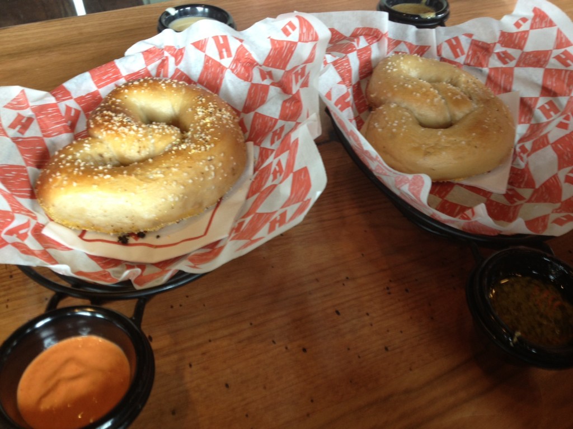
<question>To pick up the smaller soft pretzel @ (435, 119), how wide is it across, in centimetres? Return JSON.</question>
<answer>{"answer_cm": 11.5}</answer>
<question>how long the black dipping sauce cup @ (194, 13) is, in centimetres? Return JSON.</question>
<answer>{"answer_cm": 6.3}</answer>
<question>At what distance from the camera does the smaller soft pretzel @ (435, 119) appear, in centimetres? Return JSON.</question>
<answer>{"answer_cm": 37.6}</answer>
